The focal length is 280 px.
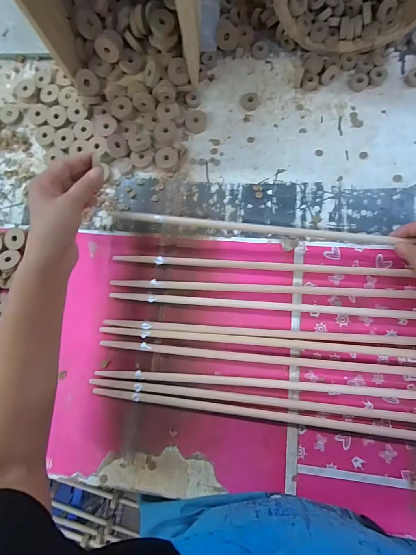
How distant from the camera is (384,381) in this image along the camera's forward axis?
0.361 metres

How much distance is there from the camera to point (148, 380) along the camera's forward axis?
1.259ft

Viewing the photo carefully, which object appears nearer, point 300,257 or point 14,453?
point 14,453

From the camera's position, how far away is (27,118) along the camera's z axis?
0.473 m

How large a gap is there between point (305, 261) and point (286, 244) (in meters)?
0.036

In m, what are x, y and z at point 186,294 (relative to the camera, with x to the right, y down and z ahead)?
(-0.031, 0.025, 0.407)

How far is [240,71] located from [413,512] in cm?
65.6

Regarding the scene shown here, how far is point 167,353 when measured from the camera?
15.53 inches

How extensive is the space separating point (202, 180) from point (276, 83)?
19.7 centimetres

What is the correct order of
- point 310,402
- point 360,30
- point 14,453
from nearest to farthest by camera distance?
1. point 14,453
2. point 310,402
3. point 360,30

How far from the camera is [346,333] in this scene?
0.376 meters

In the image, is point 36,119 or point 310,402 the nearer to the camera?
point 310,402

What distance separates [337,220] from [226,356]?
0.251 m

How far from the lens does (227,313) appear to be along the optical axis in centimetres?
40.3

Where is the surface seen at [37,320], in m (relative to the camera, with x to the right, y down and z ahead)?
(-0.175, 0.044, 0.288)

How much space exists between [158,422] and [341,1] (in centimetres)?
65.4

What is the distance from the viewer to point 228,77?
458 mm

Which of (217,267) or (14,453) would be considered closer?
(14,453)

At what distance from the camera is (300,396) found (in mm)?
369

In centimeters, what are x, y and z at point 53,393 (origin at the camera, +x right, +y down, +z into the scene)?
(-17.4, 13.0, 31.4)

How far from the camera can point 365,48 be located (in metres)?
0.421

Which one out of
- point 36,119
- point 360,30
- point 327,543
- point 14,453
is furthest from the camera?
point 36,119

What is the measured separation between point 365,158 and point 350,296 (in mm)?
205
